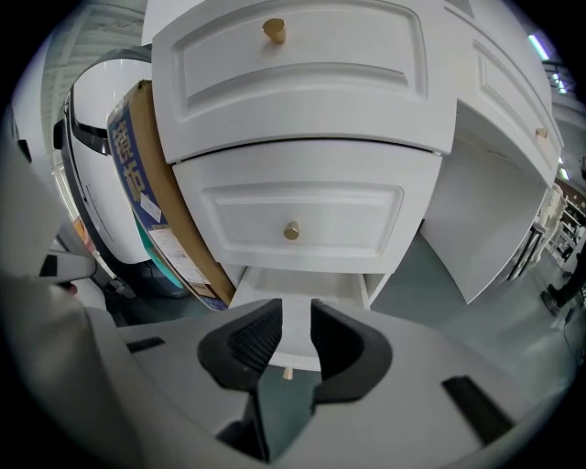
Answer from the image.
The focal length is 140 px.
(1) Can you tell me whether the surface at x=280, y=256 or the surface at x=342, y=318 is closer to the camera?
A) the surface at x=342, y=318
B) the surface at x=280, y=256
Solution: A
(2) How much distance lies between the surface at x=305, y=136 and the surface at x=342, y=318, point to point?
A) 16.0 centimetres
B) 9.4 centimetres
C) 5.5 centimetres
D) 3.3 centimetres
Solution: A
(3) What's the distance to the surface at x=316, y=254 from the camera position?
A) 14.8 centimetres
B) 22.8 centimetres
Solution: B
(4) Let me know the depth of the surface at x=268, y=221.
A) 20.0 centimetres
B) 12.8 centimetres
C) 8.2 centimetres
Solution: A
